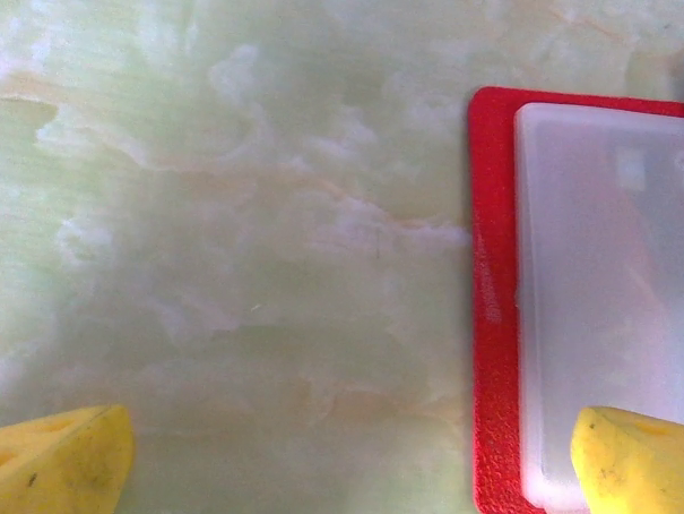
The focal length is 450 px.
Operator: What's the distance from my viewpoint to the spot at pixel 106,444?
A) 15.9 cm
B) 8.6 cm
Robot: B
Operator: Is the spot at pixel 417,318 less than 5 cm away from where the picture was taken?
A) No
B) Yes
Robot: A
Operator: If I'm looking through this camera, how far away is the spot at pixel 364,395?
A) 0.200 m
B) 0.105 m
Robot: B
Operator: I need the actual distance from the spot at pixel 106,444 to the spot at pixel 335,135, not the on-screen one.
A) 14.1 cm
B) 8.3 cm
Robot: B
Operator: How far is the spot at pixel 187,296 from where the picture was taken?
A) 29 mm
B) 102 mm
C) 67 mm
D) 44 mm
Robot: B
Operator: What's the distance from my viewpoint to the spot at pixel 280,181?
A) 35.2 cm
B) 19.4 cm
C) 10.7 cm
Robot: C
